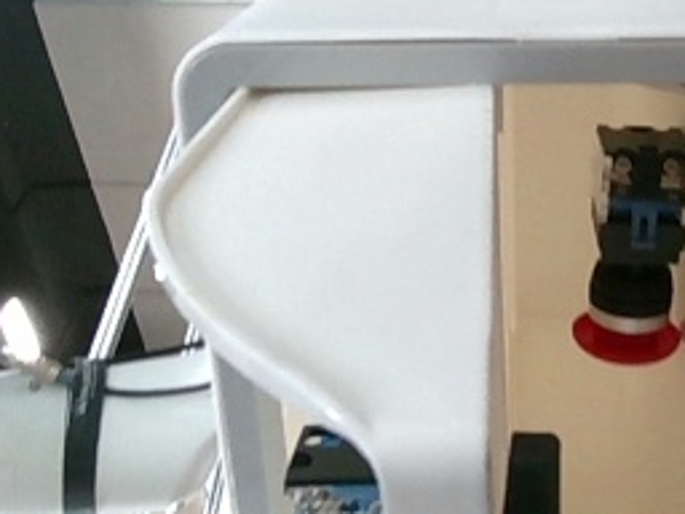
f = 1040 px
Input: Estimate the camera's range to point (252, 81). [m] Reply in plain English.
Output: Along the camera's viewing axis, point (252, 81) is 0.256m out.
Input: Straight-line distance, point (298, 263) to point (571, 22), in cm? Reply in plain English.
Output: Going straight from point (298, 263) to point (571, 22) covers 11.9cm.
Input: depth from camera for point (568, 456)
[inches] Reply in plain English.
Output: In camera coordinates, point (568, 456) has a depth of 15.7in.
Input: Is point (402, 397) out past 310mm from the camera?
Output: nope
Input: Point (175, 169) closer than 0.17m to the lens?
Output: nope
